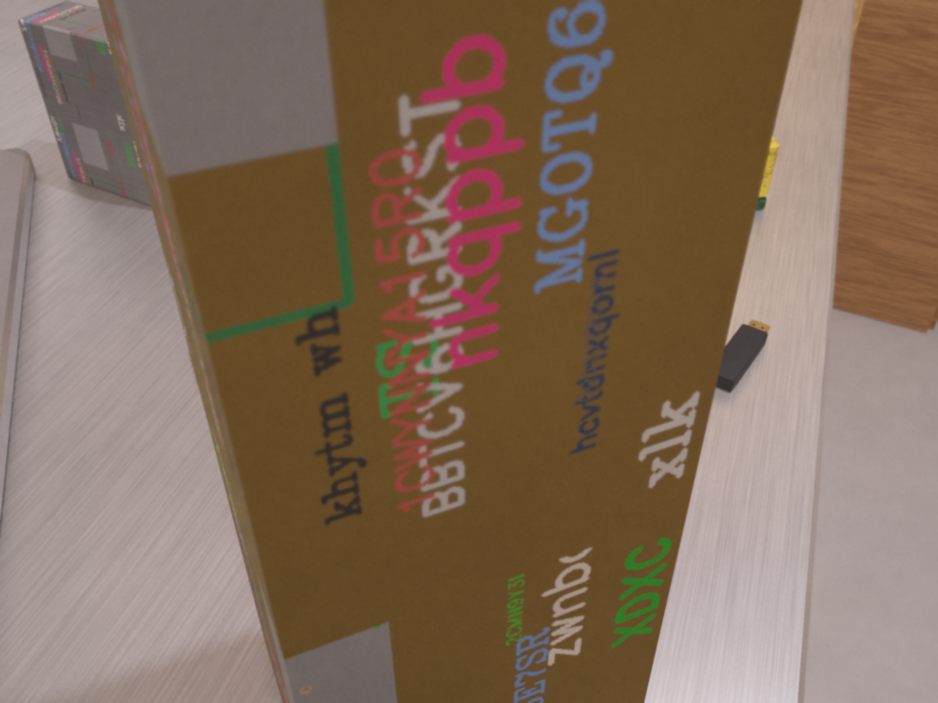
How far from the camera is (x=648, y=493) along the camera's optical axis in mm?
154

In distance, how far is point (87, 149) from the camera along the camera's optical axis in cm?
45.0

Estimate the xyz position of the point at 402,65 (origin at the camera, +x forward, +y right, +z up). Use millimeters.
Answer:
(90, -6, 28)

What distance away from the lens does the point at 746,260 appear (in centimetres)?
41.3

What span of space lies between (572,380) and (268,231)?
51 mm

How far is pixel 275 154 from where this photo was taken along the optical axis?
9.0 centimetres

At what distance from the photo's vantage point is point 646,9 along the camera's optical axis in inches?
3.84

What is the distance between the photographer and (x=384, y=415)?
118mm

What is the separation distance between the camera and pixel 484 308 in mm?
114

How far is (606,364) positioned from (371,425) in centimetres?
3.5

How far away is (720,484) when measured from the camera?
31.1 cm

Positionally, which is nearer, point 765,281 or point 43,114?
point 765,281

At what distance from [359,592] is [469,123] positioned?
7.5 centimetres

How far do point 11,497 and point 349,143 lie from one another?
0.267 metres

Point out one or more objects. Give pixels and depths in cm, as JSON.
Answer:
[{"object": "plug", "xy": [741, 353], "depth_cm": 35.4}]

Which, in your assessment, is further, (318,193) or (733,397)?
(733,397)

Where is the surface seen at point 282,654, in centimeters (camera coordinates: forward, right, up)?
(14.0, -2.8, -4.6)

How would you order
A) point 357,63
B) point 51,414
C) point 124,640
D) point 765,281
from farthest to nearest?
point 765,281
point 51,414
point 124,640
point 357,63
